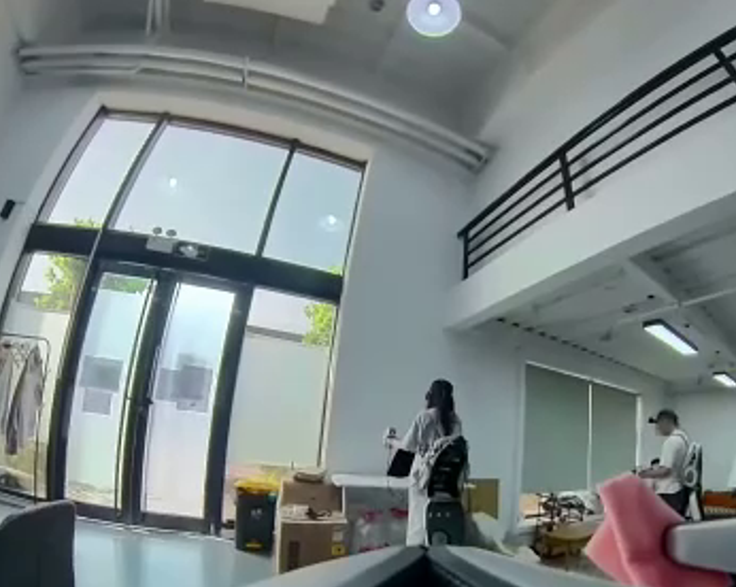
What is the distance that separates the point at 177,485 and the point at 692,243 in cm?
465.0

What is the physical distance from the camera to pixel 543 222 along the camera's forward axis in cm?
273.0

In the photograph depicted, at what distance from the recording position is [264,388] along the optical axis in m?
2.92

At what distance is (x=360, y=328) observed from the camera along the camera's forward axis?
3.16 m

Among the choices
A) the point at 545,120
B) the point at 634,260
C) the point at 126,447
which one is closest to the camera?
the point at 634,260

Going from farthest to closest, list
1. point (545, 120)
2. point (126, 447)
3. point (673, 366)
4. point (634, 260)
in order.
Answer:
point (673, 366) > point (545, 120) > point (126, 447) > point (634, 260)

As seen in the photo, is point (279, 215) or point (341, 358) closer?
point (341, 358)

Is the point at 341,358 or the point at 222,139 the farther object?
the point at 222,139

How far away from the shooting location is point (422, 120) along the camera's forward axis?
12.483ft

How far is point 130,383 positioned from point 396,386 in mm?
2491

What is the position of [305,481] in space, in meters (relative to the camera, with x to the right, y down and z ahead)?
(-0.529, 1.407, 2.192)

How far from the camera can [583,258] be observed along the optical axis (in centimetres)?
193.6

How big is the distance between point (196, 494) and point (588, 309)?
4.19 m

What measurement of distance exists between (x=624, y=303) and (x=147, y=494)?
187.93 inches

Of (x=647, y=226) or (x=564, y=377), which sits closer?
(x=647, y=226)

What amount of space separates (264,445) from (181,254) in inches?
79.83

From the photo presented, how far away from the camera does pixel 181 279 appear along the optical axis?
3.12 m

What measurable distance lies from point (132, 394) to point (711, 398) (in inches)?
320.71

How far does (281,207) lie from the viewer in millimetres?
3707

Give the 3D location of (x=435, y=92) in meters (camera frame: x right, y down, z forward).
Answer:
(0.835, -2.875, 4.416)

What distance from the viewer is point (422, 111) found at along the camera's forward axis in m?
4.26

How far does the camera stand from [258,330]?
313.1 centimetres

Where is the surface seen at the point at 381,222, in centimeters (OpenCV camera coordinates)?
(14.4, -79.8, 371.4)
